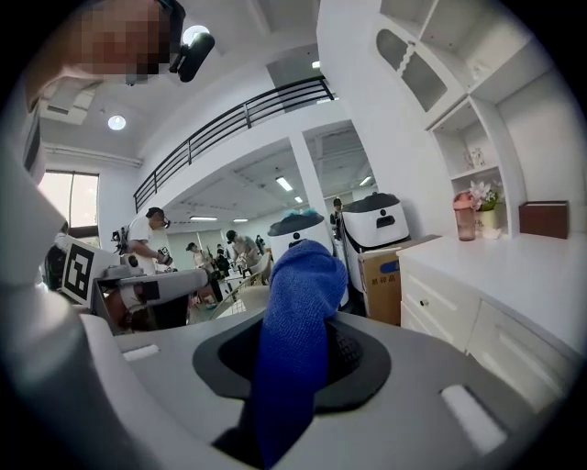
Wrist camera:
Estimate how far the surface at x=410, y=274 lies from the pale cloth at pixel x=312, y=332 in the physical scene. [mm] Not visible.
